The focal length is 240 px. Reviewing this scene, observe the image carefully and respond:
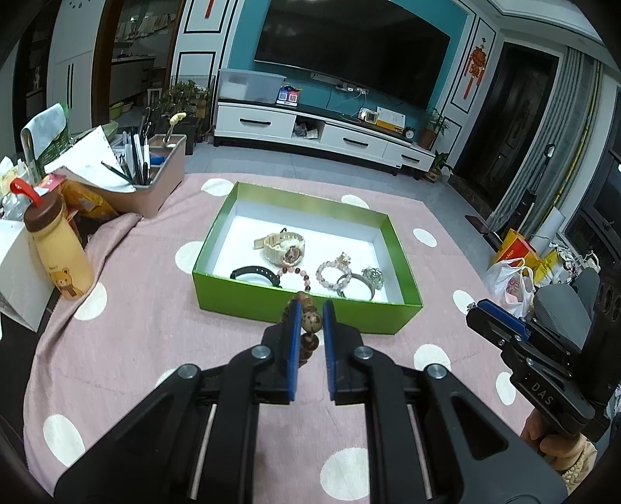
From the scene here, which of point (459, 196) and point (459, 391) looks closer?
point (459, 391)

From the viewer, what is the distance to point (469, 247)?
60.24 inches

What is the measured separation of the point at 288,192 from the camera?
15.36 inches

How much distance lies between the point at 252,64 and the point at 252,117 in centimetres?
53.8

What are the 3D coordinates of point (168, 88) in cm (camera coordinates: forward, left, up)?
(142.4, 120.0, 132.6)

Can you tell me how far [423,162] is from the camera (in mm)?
2077

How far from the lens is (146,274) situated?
0.28 metres

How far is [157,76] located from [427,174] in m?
3.90

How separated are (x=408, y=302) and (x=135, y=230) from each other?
44.1 centimetres

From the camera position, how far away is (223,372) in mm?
67

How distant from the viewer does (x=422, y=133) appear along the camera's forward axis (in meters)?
2.05

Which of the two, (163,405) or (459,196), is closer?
(163,405)

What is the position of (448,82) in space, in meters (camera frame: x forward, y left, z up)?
(1.725, -1.434, 1.687)

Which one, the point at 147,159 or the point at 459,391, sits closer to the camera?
the point at 459,391

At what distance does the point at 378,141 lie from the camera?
186.5 cm

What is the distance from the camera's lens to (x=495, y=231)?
1.82m

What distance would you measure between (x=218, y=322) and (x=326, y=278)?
175mm
